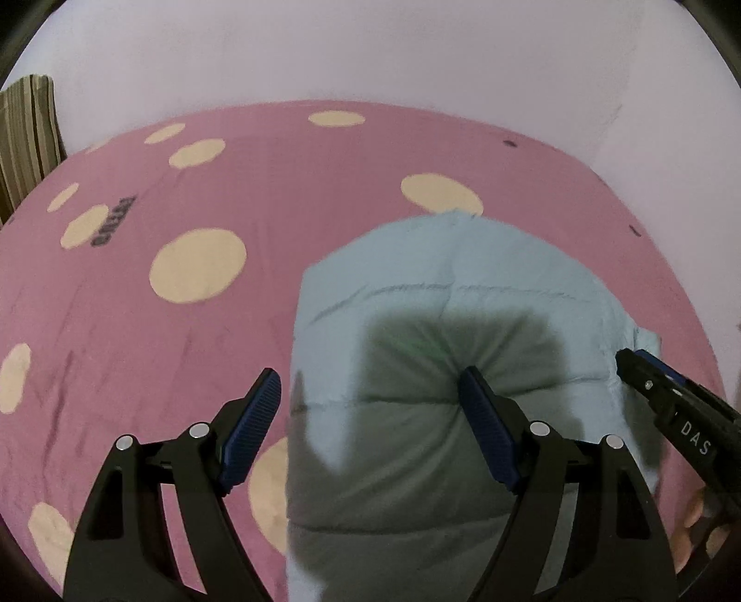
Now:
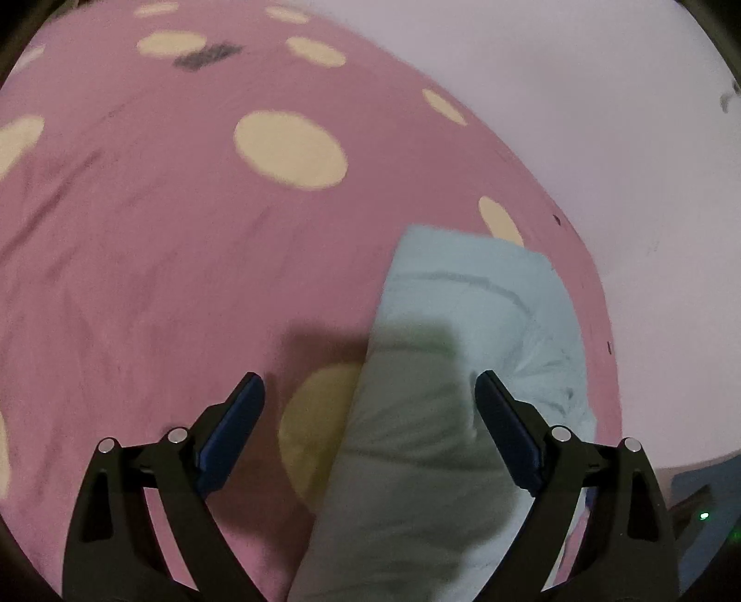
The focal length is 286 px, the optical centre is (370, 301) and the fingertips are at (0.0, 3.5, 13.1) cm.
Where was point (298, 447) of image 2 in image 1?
[268, 518]
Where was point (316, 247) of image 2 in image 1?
[236, 341]
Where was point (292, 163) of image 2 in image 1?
[199, 278]
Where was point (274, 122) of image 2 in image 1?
[176, 249]
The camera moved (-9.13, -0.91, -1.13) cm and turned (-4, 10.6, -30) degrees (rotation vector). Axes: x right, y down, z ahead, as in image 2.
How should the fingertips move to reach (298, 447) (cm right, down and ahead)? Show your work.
Match in image 1: (268, 518)
Lens distortion: too large to triangulate
Depth ≈ 12.5 cm
Right of the camera ≈ -3.5 cm
Down from the camera ≈ 7.2 cm
From the fingertips = (right, down, depth) - fingertips = (-3.5, 7.2, 12.5) - (0.0, 3.5, 13.1) = (-3.5, 3.7, -0.6) cm
Is that point where the fingertips would close? no
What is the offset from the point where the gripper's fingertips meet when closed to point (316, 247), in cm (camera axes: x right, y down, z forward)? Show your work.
Match in image 1: (236, 341)
Lens distortion: too large to triangulate
Depth ≈ 17.9 cm
Right of the camera = (x - centre x) × depth / focal length = (316 - 370) × 17.9 / 286 = -3.4 cm
Down from the camera = (y - centre y) × depth / focal length = (247 - 301) × 17.9 / 286 = -3.4 cm
From the fingertips = (right, down, depth) - fingertips = (-3.4, -3.4, 17.9) - (0.0, 3.5, 13.1) = (-3.4, -6.9, 4.8) cm
Is that point where the fingertips would close? no
